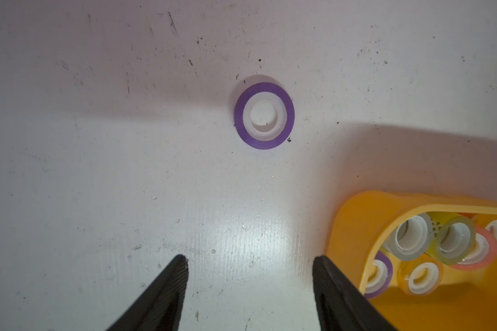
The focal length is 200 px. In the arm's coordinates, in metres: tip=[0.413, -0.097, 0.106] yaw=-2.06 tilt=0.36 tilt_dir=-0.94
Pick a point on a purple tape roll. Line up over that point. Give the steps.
Purple tape roll: pixel (264, 115)
Going straight down, the gripper lands at: (232, 199)
Error right in the image ≈ 0.030 m
Error up in the image ≈ 0.074 m
Image right, in the arm's axes = (cos(yaw), sin(yaw)) = (cos(-2.06), sin(-2.06)) = (-0.470, -0.883)
Image up, in the arm's axes = (-sin(yaw), cos(yaw)) = (0.883, -0.470)
Move = error right * image right + error up * image up = 0.030 * (-0.470, -0.883) + 0.074 * (0.883, -0.470) = (0.051, -0.061) m
New position = tip + move = (0.413, -0.097) + (0.051, -0.061) = (0.464, -0.158) m
Distance to move = sqrt(0.051^2 + (-0.061)^2) = 0.080 m
Lined up before the move (within 0.02 m)? 0.080 >= 0.02, so no
